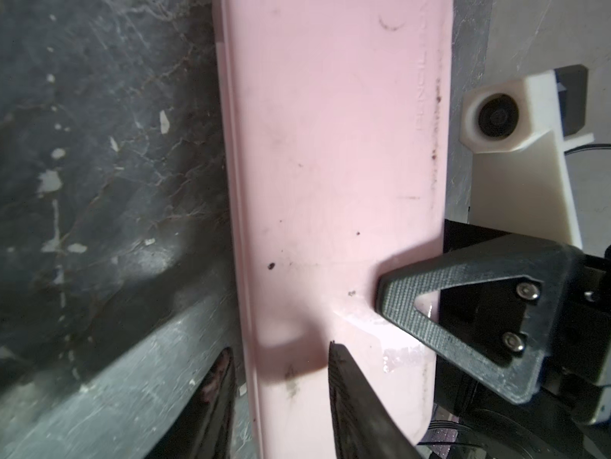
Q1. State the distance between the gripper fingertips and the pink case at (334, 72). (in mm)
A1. The gap is 98 millimeters.

